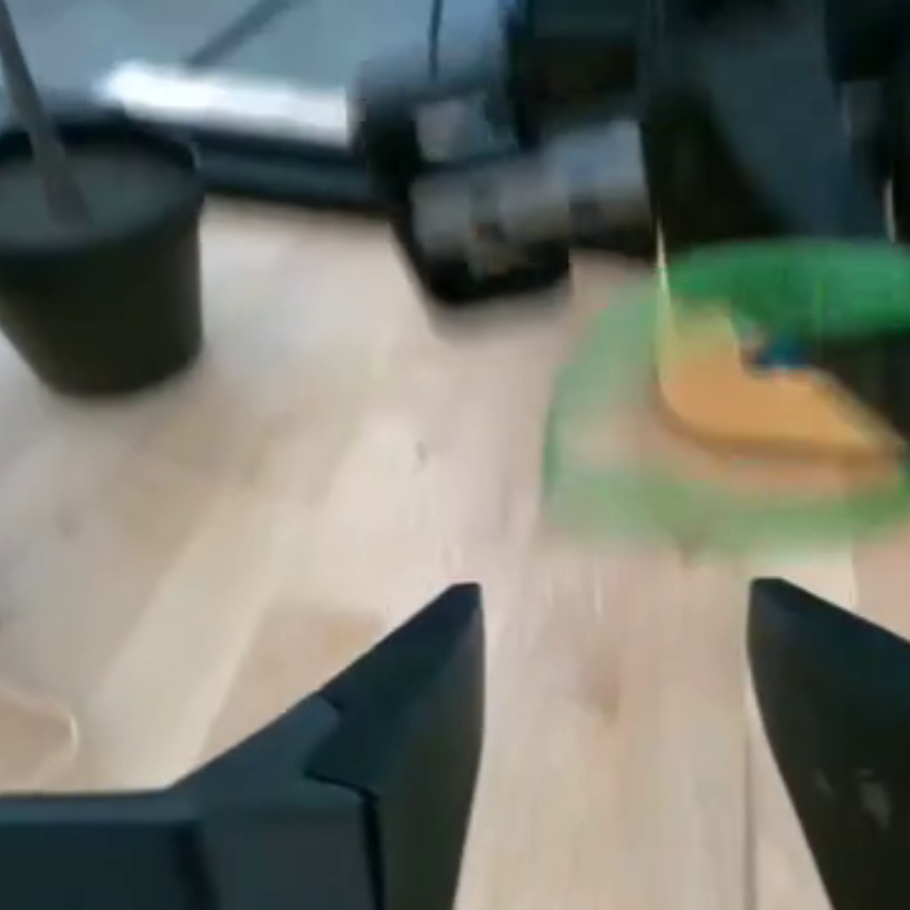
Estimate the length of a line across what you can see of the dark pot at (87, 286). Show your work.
Physical span ≈ 12.3 cm
Edge pixels: (2, 129), (50, 387)
Apparent span = √((50 − 2)² + (387 − 129)²) = 262 px
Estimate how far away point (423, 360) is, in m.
0.437
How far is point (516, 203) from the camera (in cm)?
16.8
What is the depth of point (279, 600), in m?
0.326
